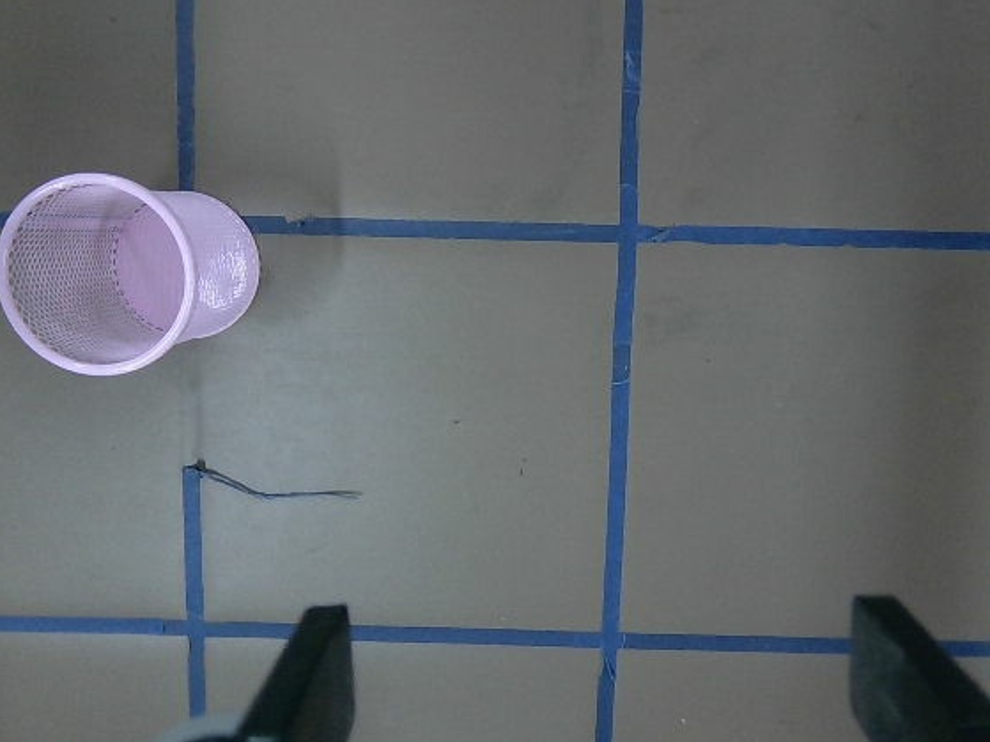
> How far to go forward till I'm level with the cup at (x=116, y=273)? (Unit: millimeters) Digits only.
303
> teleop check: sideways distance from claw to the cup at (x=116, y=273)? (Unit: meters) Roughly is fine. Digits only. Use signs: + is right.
-0.25
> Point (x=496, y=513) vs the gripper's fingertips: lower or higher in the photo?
higher
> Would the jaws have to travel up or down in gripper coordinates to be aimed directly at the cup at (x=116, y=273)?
up
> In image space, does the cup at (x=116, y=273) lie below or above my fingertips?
above
